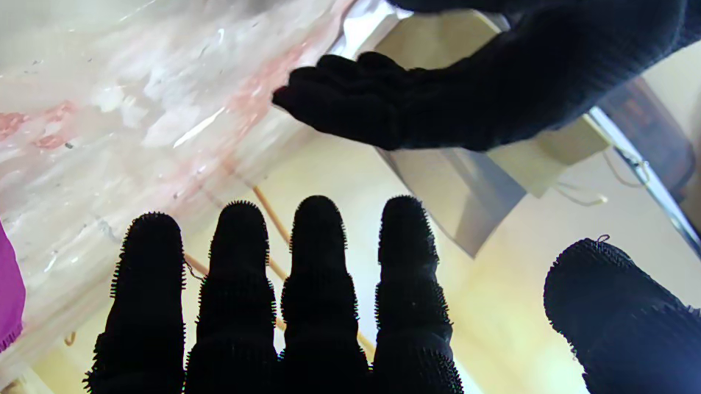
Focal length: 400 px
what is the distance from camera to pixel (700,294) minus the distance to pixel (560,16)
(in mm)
The gap is 936 mm.
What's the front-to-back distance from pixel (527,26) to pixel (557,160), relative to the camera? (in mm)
Pixel (557,160) is 336 mm farther back.
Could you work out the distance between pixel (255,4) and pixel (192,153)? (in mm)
It comes to 145 mm.
